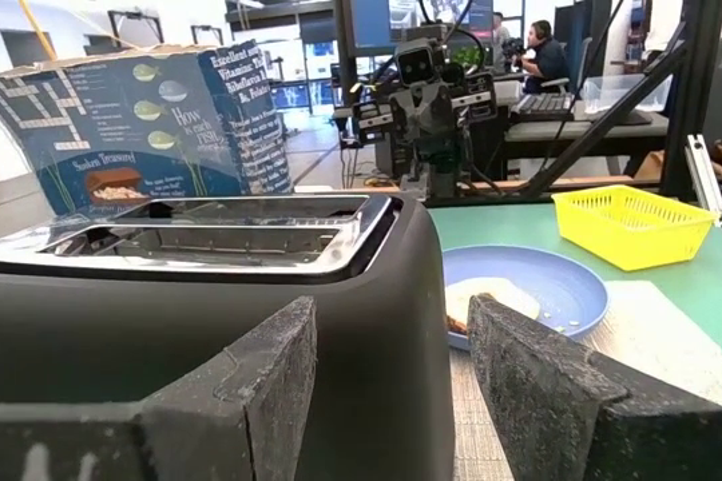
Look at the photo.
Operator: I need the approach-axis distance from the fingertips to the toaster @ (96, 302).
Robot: 4.8 centimeters
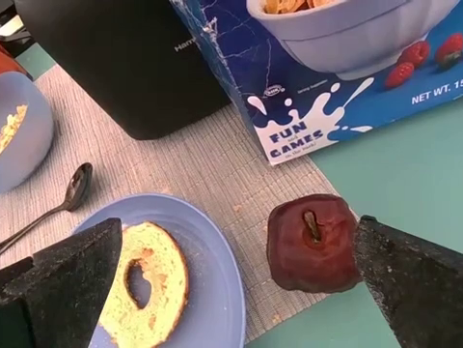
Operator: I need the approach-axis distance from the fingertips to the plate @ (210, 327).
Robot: 7.9 centimeters
